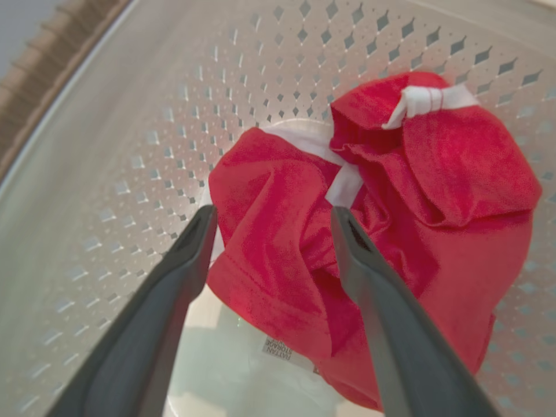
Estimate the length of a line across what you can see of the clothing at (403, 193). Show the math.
Actual span ≈ 16.7 cm
Edge pixels: (287, 345), (473, 103)
Span in pixels = sqrt((473 - 287)^2 + (345 - 103)^2) = 305 px
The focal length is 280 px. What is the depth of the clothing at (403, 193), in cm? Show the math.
Distance = focal length * actual span / span in pixels = 280 * 16.7 / 305 = 15.3 cm
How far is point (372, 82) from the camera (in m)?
0.17
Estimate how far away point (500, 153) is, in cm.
14.6
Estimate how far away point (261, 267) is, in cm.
15.5
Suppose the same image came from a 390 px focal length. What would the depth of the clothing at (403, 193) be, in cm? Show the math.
Distance = focal length * actual span / span in pixels = 390 * 16.7 / 305 = 21.4 cm
